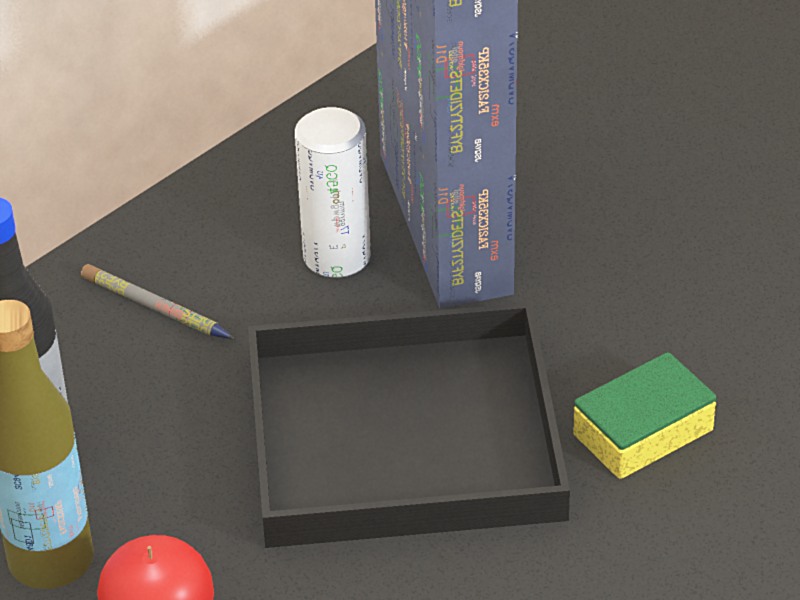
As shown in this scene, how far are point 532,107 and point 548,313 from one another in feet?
0.827

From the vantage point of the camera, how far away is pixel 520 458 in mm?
1743

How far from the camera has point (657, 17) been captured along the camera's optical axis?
212.8cm

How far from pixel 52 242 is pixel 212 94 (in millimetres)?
215

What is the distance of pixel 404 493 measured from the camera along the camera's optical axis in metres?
1.721

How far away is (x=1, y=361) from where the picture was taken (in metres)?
1.540

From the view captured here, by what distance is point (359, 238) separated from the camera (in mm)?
1869

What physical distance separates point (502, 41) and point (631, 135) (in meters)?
0.334

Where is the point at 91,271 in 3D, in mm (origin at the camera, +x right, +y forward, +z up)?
(-240, 1887, 22)

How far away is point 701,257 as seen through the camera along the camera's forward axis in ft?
6.231

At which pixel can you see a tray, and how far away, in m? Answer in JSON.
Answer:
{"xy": [405, 425], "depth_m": 1.769}

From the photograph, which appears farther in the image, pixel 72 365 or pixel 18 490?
pixel 72 365

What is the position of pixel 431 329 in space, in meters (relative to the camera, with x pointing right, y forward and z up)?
(0.024, 1.821, -0.022)

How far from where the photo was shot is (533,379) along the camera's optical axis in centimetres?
180.1

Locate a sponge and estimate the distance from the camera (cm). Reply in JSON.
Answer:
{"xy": [644, 415], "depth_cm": 172.5}

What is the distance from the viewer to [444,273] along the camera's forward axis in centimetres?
183.9

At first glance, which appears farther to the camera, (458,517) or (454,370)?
(454,370)

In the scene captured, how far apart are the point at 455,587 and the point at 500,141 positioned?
1.086 feet

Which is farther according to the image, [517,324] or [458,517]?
[517,324]
